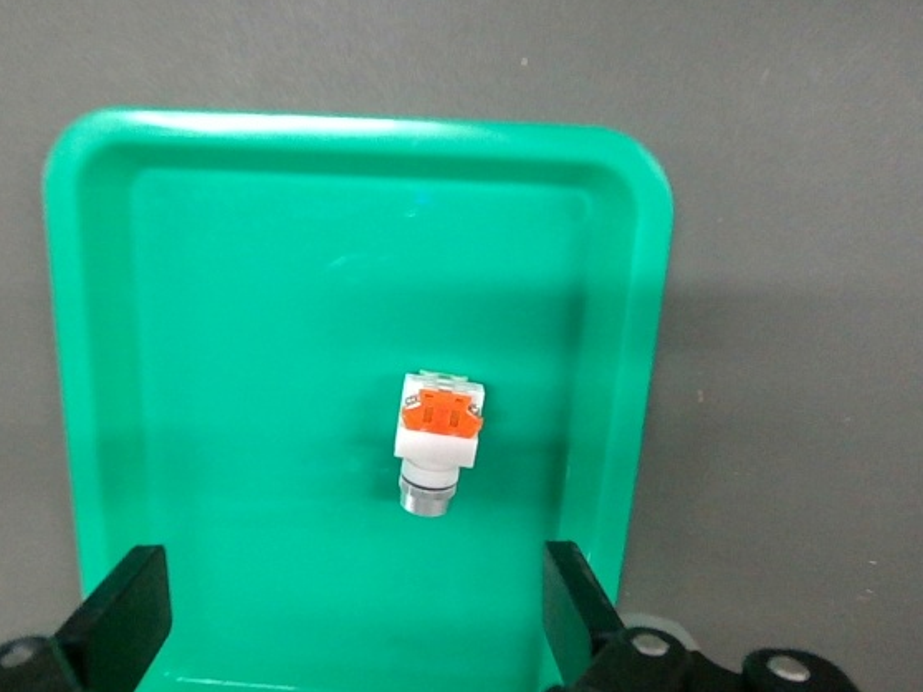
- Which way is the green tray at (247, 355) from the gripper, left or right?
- Left for the green tray at (247, 355).
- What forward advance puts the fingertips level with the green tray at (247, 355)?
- Estimated 15.1 cm.
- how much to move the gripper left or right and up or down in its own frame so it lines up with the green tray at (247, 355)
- Go 6.3 cm to the left and 4.3 cm up.
